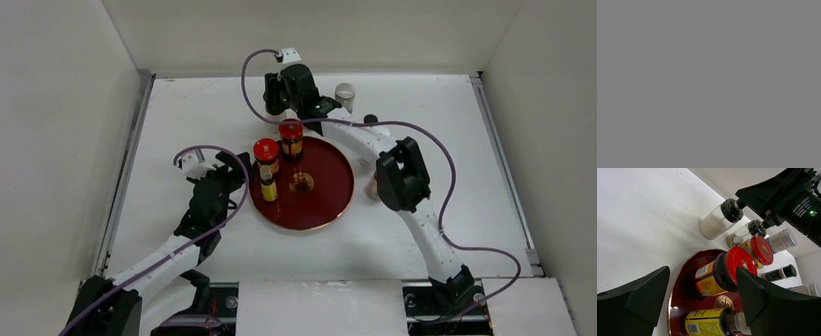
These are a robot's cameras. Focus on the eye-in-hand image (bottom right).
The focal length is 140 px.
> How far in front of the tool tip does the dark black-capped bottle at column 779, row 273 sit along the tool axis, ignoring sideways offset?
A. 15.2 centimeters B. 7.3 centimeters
A
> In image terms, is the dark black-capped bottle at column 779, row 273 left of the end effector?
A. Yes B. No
B
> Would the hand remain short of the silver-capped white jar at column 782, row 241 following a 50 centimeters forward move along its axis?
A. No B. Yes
A
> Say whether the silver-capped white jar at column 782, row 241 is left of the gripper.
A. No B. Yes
A
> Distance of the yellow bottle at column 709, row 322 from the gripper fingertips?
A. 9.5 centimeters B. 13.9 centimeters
A
